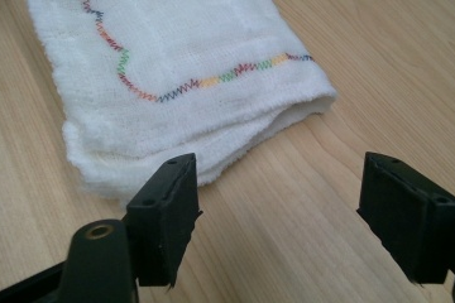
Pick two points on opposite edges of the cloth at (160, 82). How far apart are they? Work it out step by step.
Real size ≈ 12.9 cm
Endpoints: (63, 102), (308, 54)
Size in the image = √((308 − 63)² + (102 − 54)²) = 250 px
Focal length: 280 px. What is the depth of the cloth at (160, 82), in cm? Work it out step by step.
Depth = focal length × real size ÷ size in the image = 280 × 12.9 ÷ 250 = 14.4 cm
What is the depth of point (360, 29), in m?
0.23
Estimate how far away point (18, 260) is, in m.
0.11
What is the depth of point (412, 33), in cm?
24.6
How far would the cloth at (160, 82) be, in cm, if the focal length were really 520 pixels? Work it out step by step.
Depth = focal length × real size ÷ size in the image = 520 × 12.9 ÷ 250 = 26.8 cm
